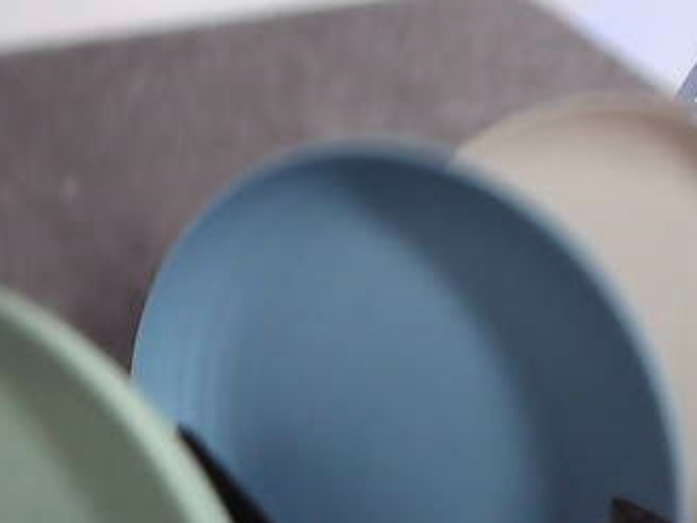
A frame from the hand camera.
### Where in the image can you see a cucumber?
I can't spot any cucumber.

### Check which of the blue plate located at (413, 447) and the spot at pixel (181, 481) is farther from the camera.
the blue plate located at (413, 447)

